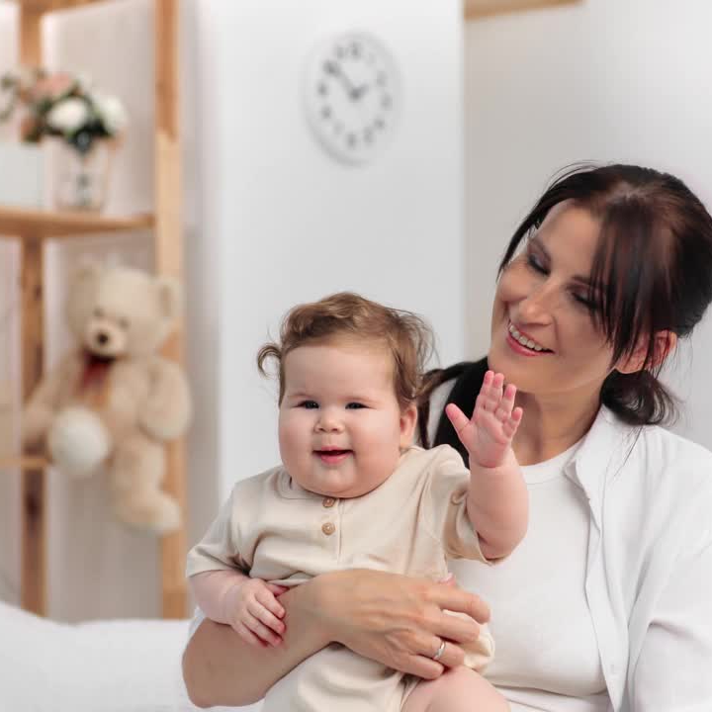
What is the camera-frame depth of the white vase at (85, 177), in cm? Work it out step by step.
Edges: (97, 143), (97, 212)
True size parallel to the image plane ≈ 16.1 cm
Apparent size = 212 - 143 = 69 px
Focal length ≈ 1240 px
Depth = focal length · true size / apparent size = 1240 · 16.1 / 69 = 289.3 cm
